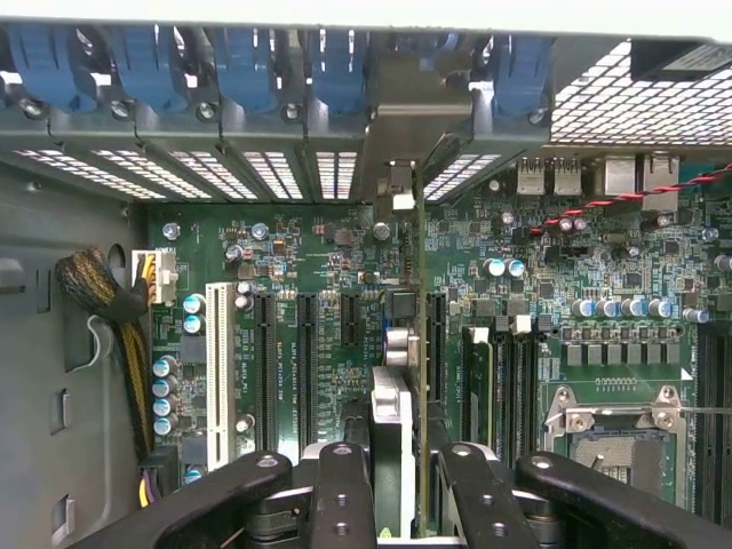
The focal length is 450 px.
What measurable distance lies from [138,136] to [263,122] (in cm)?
3.1

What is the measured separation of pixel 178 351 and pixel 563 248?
0.621 feet

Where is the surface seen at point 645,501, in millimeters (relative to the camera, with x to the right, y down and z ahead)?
(56, 44, 88)

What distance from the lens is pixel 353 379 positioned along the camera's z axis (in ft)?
0.724

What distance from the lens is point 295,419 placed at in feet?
0.718

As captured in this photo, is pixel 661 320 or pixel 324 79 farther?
pixel 661 320

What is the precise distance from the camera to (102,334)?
0.562ft

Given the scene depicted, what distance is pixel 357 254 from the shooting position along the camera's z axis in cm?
22.0

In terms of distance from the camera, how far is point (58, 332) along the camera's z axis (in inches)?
6.11

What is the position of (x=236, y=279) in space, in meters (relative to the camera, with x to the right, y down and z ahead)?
(-0.062, 0.000, 0.216)

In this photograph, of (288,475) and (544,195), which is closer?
(288,475)

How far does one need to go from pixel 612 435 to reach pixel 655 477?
0.110 ft

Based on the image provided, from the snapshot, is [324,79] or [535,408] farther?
[535,408]

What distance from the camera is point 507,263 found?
0.220 meters

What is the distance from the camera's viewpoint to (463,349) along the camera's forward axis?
22.2 cm

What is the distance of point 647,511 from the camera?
8.4cm

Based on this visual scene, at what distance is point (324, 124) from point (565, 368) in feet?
0.596

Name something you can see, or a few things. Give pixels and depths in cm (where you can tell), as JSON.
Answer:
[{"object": "motherboard", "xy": [309, 263], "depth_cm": 21.8}, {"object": "gpu", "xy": [422, 343]}]
